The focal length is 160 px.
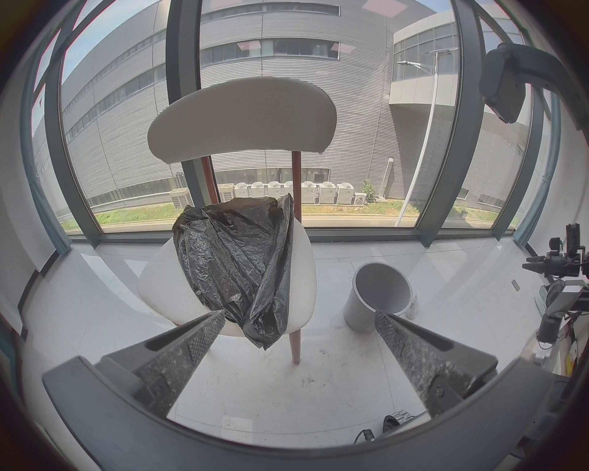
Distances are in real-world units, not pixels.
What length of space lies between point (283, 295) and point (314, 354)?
0.473m

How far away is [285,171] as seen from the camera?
0.821m

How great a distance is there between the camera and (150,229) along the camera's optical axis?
0.991 m

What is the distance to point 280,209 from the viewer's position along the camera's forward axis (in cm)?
39.3

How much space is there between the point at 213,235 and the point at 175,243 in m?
0.142

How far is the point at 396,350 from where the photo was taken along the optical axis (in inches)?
2.56

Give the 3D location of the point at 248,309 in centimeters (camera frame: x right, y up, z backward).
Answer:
(-6.4, -10.2, -20.7)

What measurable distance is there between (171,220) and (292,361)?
1142mm

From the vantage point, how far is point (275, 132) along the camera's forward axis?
12.50 inches

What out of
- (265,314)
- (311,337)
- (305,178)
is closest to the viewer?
(265,314)

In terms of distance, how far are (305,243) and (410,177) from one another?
0.928 meters

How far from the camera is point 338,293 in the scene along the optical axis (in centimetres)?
73.2

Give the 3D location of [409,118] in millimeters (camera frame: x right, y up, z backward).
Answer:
(625, 636, -618)

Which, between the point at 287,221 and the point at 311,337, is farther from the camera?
the point at 311,337

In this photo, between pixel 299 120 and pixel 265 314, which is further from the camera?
pixel 299 120

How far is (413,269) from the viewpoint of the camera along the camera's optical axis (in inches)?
33.14

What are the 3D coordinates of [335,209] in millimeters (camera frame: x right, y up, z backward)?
(259, 168, -976)

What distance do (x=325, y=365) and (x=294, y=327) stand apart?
43.8cm

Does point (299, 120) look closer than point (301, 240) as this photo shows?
Yes

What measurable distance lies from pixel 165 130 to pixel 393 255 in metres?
1.224

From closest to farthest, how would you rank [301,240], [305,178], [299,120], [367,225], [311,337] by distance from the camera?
[299,120], [301,240], [311,337], [305,178], [367,225]

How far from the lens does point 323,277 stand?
0.809 m

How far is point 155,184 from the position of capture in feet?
2.546
